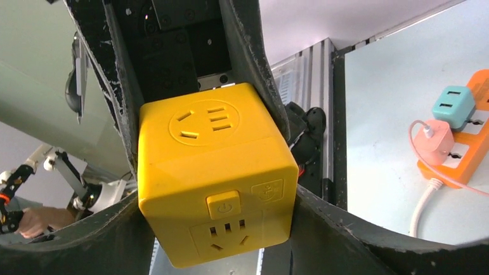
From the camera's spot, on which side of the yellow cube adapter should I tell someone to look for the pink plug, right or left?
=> right
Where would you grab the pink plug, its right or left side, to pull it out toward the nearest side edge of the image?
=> right
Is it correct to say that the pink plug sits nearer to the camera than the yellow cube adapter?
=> no
